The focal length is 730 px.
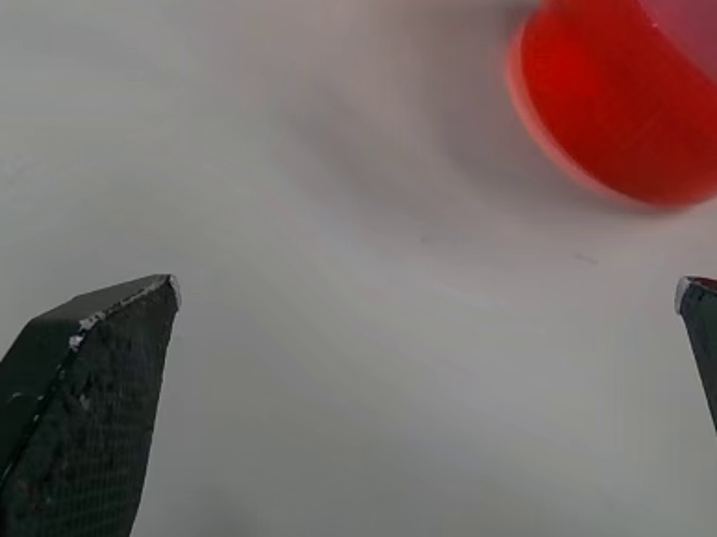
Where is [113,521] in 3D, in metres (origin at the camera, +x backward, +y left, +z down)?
(-0.078, 0.026, 0.027)

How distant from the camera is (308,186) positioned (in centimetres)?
17.4

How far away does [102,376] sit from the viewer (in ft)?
0.248

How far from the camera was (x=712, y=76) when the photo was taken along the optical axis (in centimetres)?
17.3

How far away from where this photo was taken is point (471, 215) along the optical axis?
191 millimetres

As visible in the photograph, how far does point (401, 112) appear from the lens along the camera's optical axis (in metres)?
0.198

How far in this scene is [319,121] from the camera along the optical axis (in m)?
0.185

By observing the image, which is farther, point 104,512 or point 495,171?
point 495,171

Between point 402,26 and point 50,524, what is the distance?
0.587 ft

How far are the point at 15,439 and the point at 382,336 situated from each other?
10.6cm

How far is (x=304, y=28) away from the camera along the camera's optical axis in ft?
0.646

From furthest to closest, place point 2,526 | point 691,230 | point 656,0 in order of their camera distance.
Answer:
point 691,230 > point 656,0 > point 2,526

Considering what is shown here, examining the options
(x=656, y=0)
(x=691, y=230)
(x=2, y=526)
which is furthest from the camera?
(x=691, y=230)

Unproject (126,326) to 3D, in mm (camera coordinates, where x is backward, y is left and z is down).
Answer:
(-83, 26, 7)

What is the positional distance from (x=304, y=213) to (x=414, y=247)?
2.8 centimetres

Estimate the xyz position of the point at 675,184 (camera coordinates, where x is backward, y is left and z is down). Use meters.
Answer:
(-0.204, -0.089, -0.024)

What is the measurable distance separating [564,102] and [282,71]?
78mm

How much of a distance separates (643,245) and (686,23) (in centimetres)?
6.6

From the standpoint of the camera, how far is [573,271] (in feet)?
0.641

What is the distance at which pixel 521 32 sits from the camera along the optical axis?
23.1 cm

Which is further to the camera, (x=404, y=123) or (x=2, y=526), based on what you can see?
(x=404, y=123)

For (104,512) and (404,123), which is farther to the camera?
(404,123)

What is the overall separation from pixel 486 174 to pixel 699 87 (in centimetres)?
5.7
